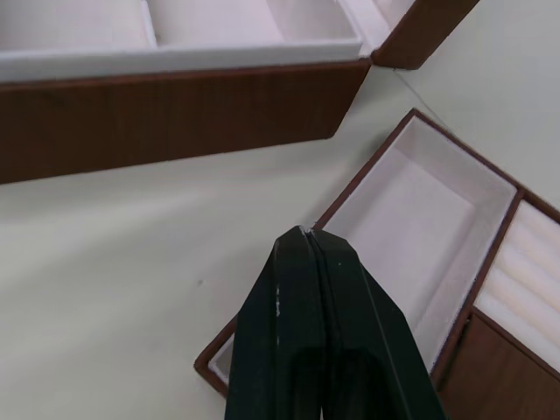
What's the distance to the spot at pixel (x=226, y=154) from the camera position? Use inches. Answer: 6.6 in.
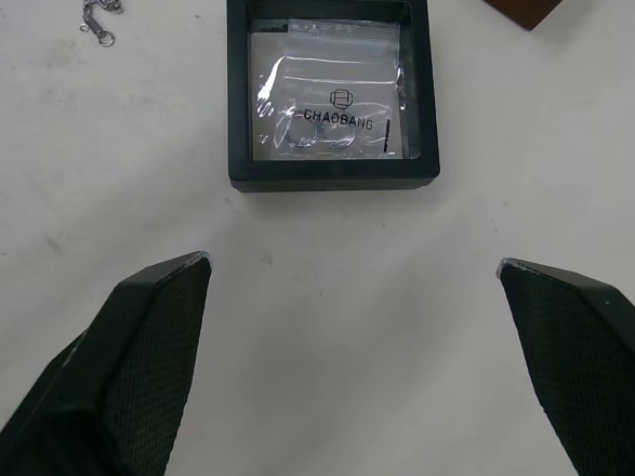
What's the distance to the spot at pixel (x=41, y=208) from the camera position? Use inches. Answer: 5.7 in.
